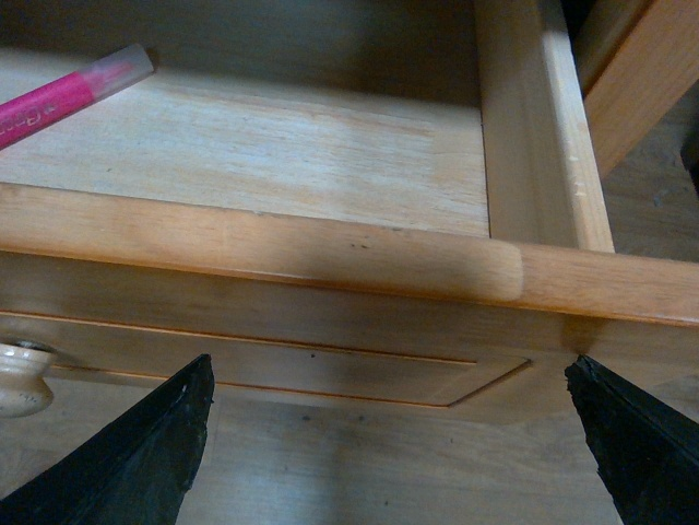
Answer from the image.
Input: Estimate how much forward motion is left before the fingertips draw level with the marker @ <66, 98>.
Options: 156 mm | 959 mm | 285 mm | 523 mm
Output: 156 mm
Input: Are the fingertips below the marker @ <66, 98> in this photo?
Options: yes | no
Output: yes
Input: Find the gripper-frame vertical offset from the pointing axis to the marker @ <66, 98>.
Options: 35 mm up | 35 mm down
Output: 35 mm up
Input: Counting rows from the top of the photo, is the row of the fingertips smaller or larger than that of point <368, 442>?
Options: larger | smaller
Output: smaller
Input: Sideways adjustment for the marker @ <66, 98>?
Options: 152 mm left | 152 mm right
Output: 152 mm left
